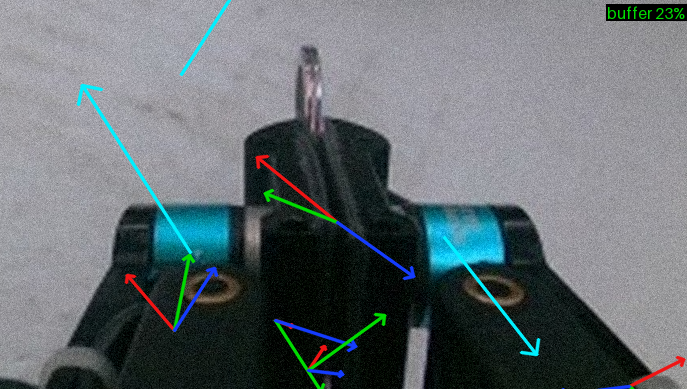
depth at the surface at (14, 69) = 0.161 m
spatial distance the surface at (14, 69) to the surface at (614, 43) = 0.176 m
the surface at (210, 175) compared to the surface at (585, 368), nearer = the surface at (585, 368)
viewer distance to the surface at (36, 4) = 0.176 m
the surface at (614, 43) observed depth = 0.226 m
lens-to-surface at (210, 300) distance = 0.071 m
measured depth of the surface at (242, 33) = 0.188 m
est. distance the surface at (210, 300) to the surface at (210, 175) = 0.088 m
